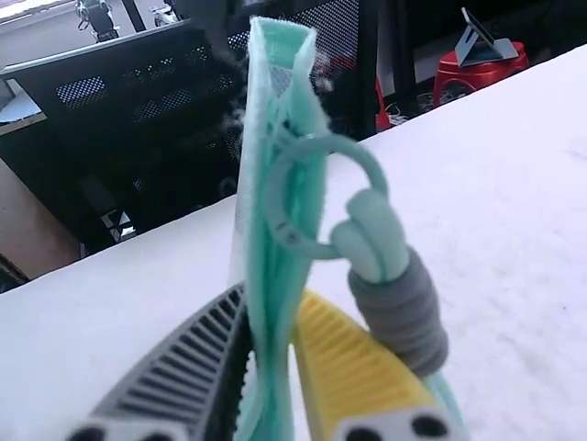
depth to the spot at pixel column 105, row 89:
19.4 inches
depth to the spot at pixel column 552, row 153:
16.1 inches
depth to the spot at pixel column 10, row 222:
41.9 inches
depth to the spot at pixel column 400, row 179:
17.6 inches
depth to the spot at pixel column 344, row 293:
12.8 inches
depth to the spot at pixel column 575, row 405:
8.3 inches
